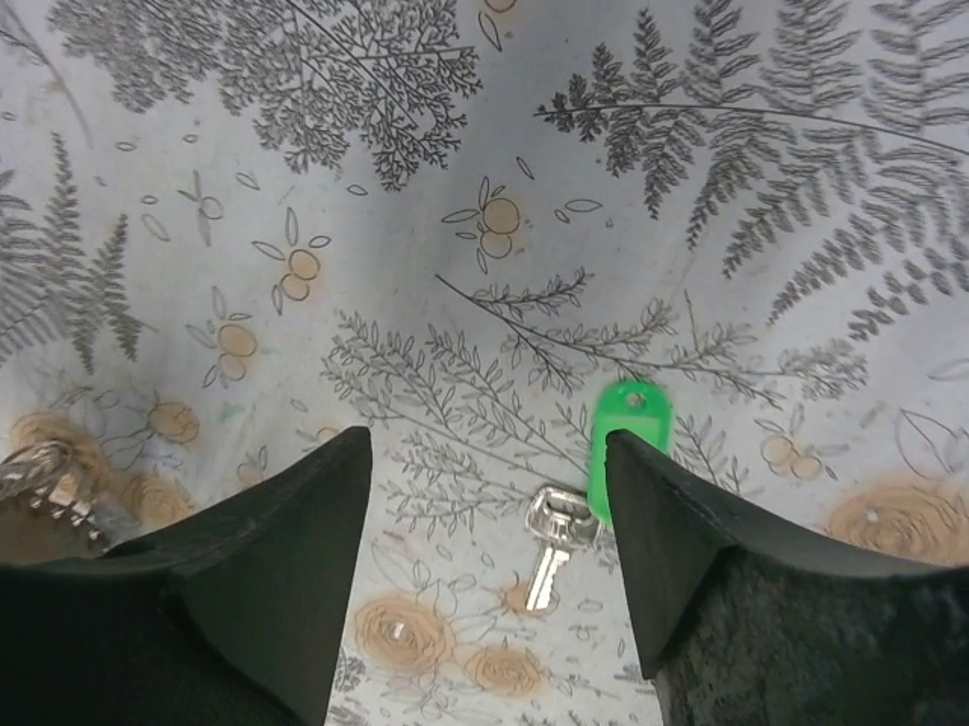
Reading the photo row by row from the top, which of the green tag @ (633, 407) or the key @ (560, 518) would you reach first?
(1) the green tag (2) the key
1
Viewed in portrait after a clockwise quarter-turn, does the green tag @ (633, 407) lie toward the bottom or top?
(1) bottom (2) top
1
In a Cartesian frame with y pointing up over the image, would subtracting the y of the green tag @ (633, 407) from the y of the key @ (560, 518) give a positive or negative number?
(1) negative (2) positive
1
